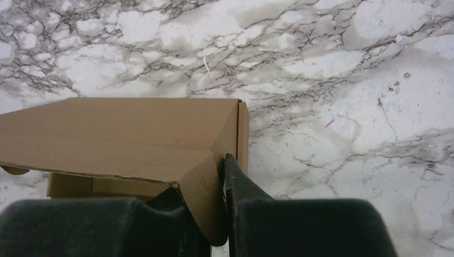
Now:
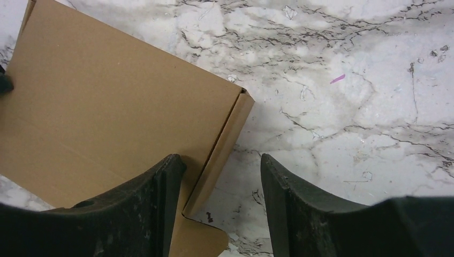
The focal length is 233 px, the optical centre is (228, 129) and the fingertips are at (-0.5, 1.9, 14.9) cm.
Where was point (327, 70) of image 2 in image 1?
[320, 119]
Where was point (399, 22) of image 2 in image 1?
[359, 73]
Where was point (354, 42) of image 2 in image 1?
[332, 93]
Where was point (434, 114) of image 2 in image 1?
[408, 131]
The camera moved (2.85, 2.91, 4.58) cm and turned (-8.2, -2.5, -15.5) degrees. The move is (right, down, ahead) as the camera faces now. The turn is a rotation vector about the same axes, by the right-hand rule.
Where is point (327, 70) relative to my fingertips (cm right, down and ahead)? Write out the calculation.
In image 1: (320, 119)
Lens distortion: small
Without the rotation = (320, 119) rotated by (8.2, 2.5, 15.5) degrees = (337, 112)
Disparity in y = 112 − 70 = 42 px
Pixels from centre = 112 − 129 = -17 px
Depth = (focal length × move down − pixels from centre × move ahead) ÷ disparity = (233 × 2.91 − (-17) × 4.58) ÷ 42 = (678.03 − (-77.86)) ÷ 42 = 755.89 ÷ 42 = 18.0 cm
Right of the camera = (x − centre x) × depth ÷ focal length = (327 − 228) × 18.0 ÷ 233 = 7.6 cm
Down from the camera = (y − centre y) × depth ÷ focal length = (70 − 129) × 18.0 ÷ 233 = -4.6 cm
From the fingertips = (right, down, depth) − fingertips = (7.6, -4.6, 18.0) − (-0.5, 1.9, 14.9) = (8.1, -6.5, 3.1) cm
Between the fingers? no
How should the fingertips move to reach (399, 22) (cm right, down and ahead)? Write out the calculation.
In image 1: (359, 73)
Lens distortion: small
Without the rotation = (359, 73) rotated by (8.2, 2.5, 15.5) degrees = (393, 76)
Disparity in y = 76 − 22 = 54 px
Pixels from centre = 76 − 129 = -53 px
Depth = (focal length × move down − pixels from centre × move ahead) ÷ disparity = (233 × 2.91 − (-53) × 4.58) ÷ 54 = (678.03 − (-242.74)) ÷ 54 = 920.77 ÷ 54 = 17.1 cm
Right of the camera ≈ 12.7 cm
Down from the camera ≈ -8.0 cm
From the fingertips = (right, down, depth) − fingertips = (12.7, -8.0, 17.1) − (-0.5, 1.9, 14.9) = (13.2, -9.9, 2.2) cm
Between the fingers? no
